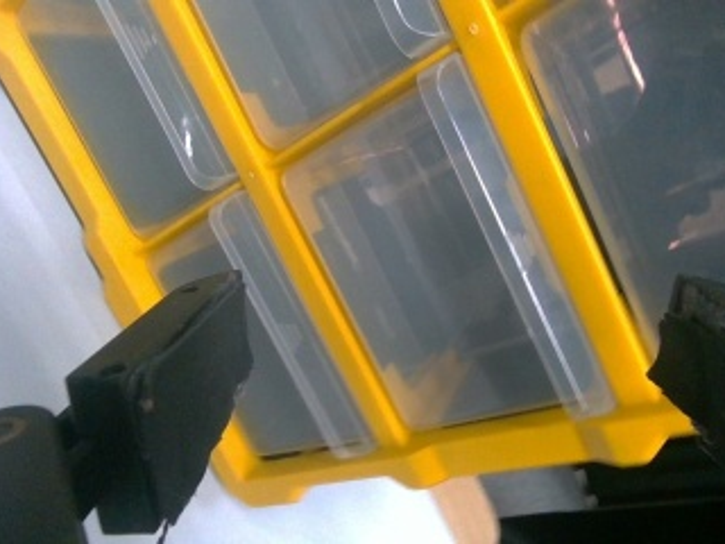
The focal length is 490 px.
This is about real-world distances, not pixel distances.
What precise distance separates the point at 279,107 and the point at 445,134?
67 millimetres

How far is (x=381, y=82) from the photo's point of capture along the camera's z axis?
0.503ft

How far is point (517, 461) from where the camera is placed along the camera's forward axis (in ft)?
0.55

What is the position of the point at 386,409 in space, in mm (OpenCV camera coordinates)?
(10, 54, 193)

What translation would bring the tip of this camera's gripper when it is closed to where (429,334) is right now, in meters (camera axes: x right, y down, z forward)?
(0.006, 0.016, 0.064)

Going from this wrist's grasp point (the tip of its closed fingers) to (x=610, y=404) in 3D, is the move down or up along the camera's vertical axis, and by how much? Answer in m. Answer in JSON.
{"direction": "down", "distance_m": 0.034}

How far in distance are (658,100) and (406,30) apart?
71mm

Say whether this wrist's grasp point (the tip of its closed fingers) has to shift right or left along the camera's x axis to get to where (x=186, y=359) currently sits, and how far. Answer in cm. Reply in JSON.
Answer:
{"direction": "left", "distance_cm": 4.4}

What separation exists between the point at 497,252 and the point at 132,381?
0.342 feet

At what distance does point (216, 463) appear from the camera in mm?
249

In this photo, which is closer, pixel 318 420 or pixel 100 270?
pixel 318 420

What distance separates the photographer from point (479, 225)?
6.00 inches

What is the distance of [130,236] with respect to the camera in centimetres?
23.9

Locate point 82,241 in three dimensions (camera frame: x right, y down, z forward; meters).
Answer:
(-0.134, -0.015, 0.248)

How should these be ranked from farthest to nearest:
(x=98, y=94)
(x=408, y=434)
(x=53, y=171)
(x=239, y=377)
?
(x=53, y=171), (x=98, y=94), (x=408, y=434), (x=239, y=377)

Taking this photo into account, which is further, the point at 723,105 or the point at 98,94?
the point at 98,94

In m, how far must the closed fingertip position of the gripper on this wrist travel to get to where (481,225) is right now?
0.04

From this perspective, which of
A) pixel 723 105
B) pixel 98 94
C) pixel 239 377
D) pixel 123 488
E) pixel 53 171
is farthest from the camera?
pixel 53 171

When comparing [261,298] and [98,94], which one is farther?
[98,94]

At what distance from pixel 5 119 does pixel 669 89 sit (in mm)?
272

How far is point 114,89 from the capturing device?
0.21 metres

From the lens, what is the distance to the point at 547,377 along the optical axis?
156mm

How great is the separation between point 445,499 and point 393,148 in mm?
345

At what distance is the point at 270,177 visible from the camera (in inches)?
7.28

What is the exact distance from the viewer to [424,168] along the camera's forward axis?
0.16 m

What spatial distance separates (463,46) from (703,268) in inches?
3.61

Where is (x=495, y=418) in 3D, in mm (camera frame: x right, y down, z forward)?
(48, 52, 173)
